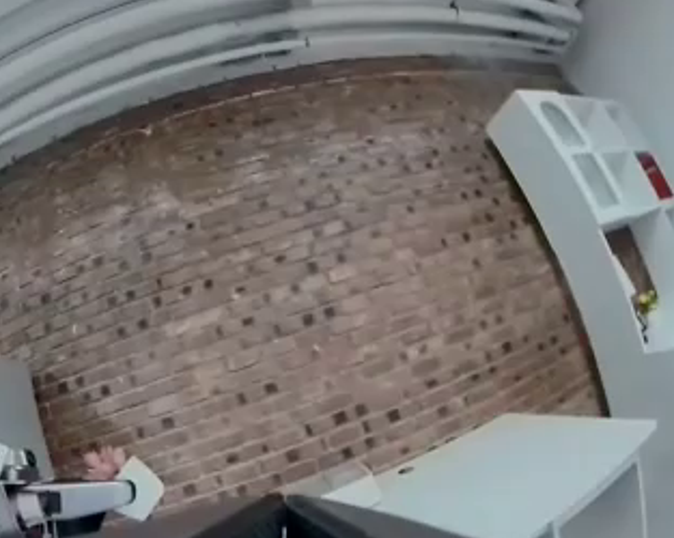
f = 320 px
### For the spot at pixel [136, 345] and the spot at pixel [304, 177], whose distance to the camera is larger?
spot at pixel [304, 177]

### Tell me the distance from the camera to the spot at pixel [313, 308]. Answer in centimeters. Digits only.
110.3

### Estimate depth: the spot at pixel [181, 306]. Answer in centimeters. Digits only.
102.2

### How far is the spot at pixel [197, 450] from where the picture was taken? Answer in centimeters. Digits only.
86.1

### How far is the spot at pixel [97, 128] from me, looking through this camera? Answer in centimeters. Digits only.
125.0

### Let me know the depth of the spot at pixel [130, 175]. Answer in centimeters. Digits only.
117.6

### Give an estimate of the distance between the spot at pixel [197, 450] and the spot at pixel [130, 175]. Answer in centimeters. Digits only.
110.3

